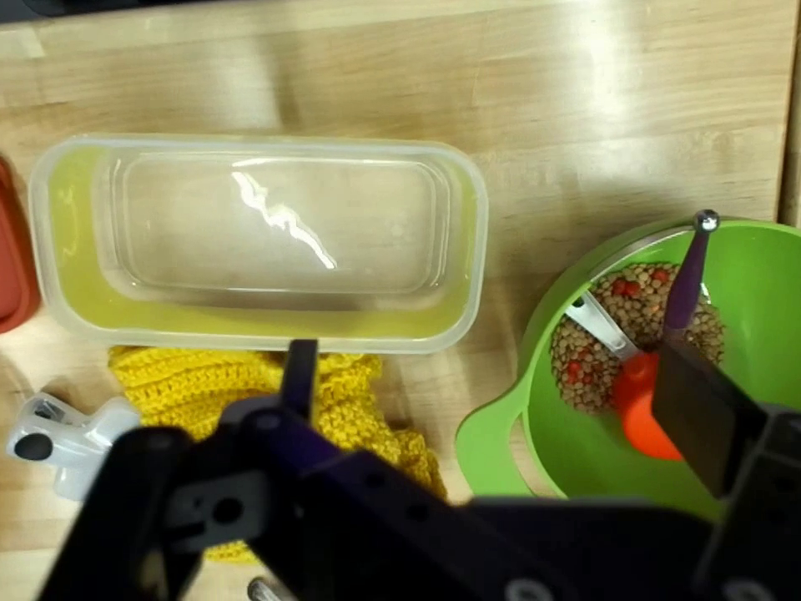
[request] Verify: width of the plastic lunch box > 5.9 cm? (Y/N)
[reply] Y
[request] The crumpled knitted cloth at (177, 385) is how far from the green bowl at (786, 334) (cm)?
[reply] around 37.9 cm
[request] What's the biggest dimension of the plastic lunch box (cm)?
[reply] around 24.4 cm
